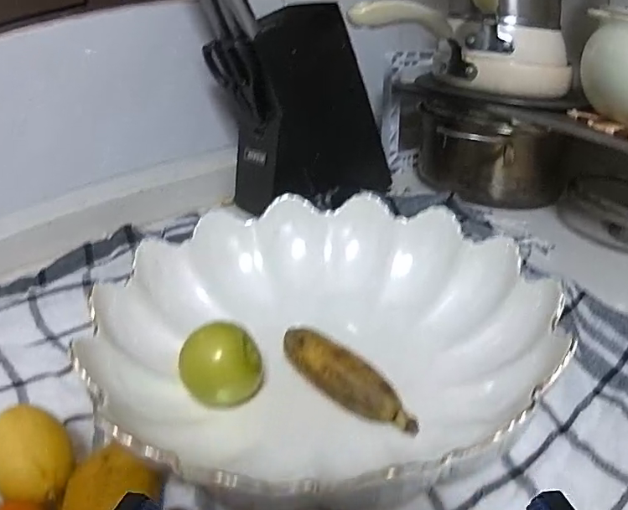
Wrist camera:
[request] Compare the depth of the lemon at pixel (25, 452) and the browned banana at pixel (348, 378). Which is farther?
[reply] browned banana
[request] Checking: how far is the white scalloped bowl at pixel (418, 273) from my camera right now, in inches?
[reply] 15.2
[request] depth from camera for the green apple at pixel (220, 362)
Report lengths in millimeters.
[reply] 275
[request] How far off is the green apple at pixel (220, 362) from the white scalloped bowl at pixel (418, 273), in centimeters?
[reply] 17.6
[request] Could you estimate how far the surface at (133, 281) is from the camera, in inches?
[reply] 13.3
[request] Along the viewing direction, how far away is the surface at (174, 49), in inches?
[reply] 21.0
